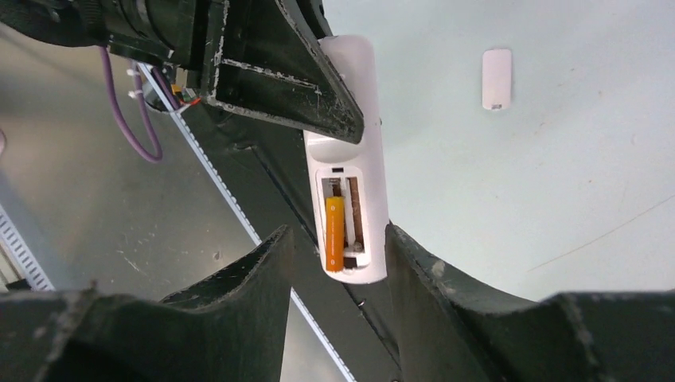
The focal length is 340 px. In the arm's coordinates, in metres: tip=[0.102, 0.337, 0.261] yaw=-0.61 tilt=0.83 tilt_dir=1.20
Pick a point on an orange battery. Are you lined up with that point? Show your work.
Orange battery: at (336, 200)
Where the gripper would land, going straight down: (360, 215)
Gap right in the image: about -0.013 m
Gap up in the image: about 0.009 m
Image right, in the arm's axes = (cos(yaw), sin(yaw)) = (cos(-0.61), sin(-0.61)) = (0.820, -0.573)
Image up, in the arm's axes = (-sin(yaw), cos(yaw)) = (0.573, 0.820)
Move = gap right * image right + gap up * image up = -0.013 * (0.820, -0.573) + 0.009 * (0.573, 0.820) = (-0.006, 0.015) m
New position = tip + move = (0.102, 0.337) + (-0.006, 0.015) = (0.096, 0.352) m
Length of the move = sqrt((-0.006)^2 + 0.015^2) = 0.016 m
Lined up (within 0.02 m)? 0.016 < 0.02, so yes
